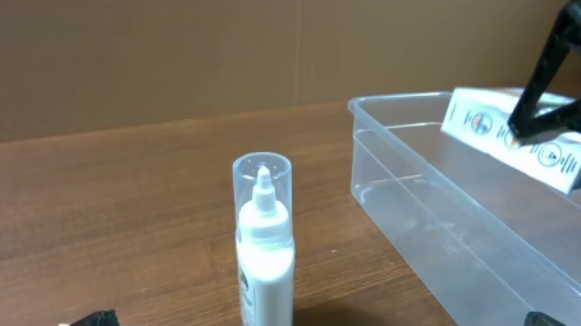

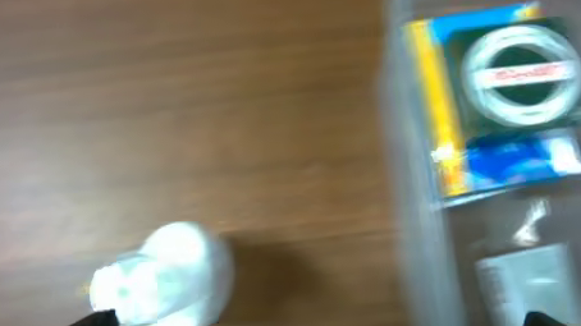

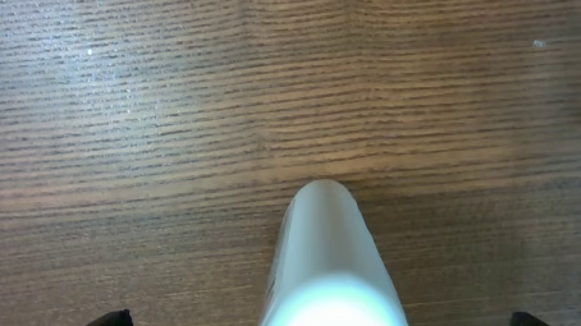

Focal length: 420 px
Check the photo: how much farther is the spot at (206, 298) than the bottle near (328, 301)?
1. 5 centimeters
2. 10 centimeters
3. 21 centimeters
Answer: 2. 10 centimeters
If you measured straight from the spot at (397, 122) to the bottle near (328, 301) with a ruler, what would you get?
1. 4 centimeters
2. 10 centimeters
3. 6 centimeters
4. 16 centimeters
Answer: 2. 10 centimeters
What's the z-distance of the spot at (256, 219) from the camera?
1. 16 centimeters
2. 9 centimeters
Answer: 1. 16 centimeters
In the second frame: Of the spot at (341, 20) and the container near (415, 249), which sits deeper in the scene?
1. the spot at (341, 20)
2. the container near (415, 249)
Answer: 1. the spot at (341, 20)
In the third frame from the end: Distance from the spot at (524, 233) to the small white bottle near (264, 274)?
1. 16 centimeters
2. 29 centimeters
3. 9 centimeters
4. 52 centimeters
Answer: 2. 29 centimeters
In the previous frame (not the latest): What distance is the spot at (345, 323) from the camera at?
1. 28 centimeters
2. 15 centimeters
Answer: 1. 28 centimeters
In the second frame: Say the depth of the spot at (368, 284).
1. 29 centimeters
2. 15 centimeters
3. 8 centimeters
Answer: 1. 29 centimeters
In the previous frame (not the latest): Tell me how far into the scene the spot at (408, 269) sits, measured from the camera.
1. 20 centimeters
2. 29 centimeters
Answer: 2. 29 centimeters
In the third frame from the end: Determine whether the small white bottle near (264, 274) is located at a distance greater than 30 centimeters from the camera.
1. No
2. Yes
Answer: 1. No
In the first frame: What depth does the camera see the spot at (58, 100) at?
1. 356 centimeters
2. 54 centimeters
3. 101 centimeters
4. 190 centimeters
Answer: 2. 54 centimeters
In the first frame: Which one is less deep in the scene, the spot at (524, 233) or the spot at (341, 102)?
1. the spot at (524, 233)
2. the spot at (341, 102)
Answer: 1. the spot at (524, 233)
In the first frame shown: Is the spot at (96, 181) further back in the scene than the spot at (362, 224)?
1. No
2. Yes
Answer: 2. Yes
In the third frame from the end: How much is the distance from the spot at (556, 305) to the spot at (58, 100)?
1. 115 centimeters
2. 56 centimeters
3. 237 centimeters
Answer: 2. 56 centimeters
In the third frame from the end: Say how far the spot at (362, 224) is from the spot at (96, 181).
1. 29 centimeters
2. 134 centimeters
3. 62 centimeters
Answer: 1. 29 centimeters
